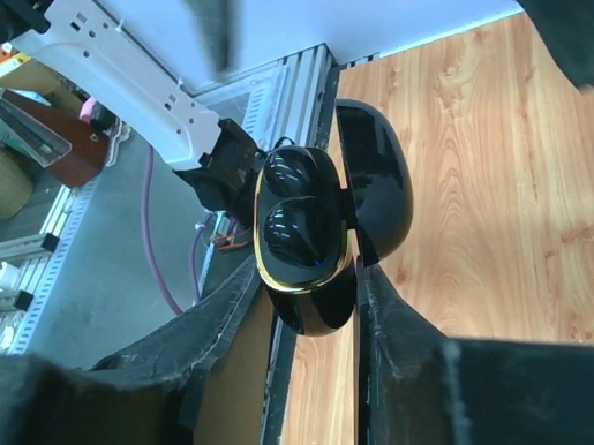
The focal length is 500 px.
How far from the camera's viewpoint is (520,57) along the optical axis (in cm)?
56.1

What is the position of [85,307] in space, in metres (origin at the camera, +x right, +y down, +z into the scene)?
(-0.319, 0.128, 0.772)

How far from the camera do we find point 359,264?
12.6 cm

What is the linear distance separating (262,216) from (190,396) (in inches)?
2.35

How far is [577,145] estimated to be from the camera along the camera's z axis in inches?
18.40

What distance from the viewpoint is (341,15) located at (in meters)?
0.737

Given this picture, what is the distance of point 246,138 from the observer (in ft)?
1.882

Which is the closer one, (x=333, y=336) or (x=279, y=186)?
(x=279, y=186)

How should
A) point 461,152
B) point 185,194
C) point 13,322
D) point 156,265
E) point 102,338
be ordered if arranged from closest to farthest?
point 461,152 → point 156,265 → point 102,338 → point 185,194 → point 13,322

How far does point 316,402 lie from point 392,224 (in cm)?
40.7

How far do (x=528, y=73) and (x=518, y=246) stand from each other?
0.221 m

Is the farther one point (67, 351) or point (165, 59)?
point (165, 59)

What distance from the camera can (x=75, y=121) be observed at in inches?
37.89

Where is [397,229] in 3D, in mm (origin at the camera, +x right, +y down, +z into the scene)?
(24, 2, 118)

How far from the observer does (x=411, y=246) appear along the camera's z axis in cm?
51.5

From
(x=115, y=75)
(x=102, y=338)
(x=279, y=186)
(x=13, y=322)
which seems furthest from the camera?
(x=13, y=322)

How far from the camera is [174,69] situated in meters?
0.879

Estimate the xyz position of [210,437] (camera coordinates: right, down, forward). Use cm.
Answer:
(-1.3, 3.3, 7.8)

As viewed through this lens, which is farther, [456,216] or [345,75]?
[345,75]

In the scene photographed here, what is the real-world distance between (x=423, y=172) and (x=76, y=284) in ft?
1.913

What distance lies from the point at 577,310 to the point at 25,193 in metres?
3.465

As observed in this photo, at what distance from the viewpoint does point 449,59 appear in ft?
2.045

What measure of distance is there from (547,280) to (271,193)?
37.9 cm
